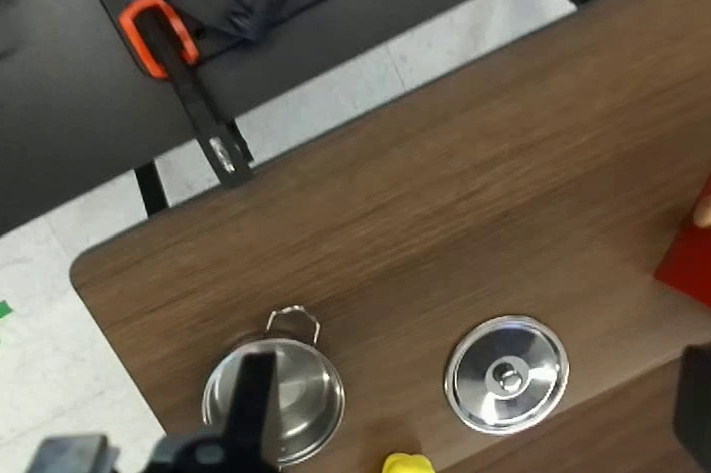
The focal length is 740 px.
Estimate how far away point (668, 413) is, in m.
0.62
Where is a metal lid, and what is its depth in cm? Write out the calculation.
Position in the image: (505, 372)
Edge pixels: (457, 414), (555, 335)
Span in the image = sqrt((555 - 457)^2 + (414 - 335)^2) = 126 px
True span: about 10.1 cm
Depth = focal length * true span / span in the image = 740 * 10.1 / 126 = 59.3 cm
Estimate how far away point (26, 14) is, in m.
0.40
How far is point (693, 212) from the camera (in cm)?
56.9
